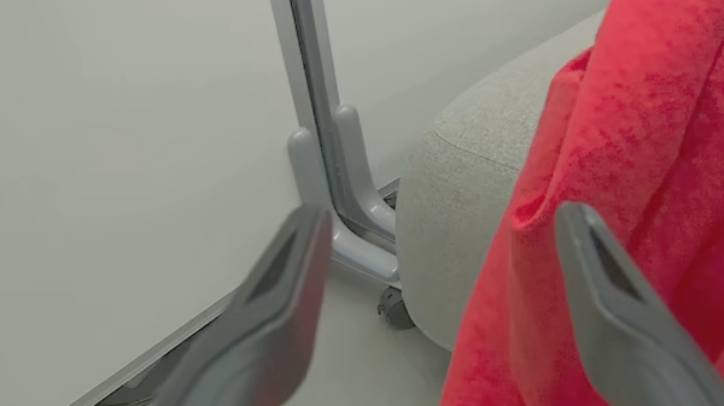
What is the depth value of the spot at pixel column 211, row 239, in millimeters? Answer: 748mm.
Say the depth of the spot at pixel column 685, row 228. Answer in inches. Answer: 4.9in.
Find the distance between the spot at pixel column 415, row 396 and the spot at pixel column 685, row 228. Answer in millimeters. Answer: 623mm.
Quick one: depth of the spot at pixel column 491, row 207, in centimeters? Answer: 47.2cm.
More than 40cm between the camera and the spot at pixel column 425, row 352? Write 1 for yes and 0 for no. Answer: 1
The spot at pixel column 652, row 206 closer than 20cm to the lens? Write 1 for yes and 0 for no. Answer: 1
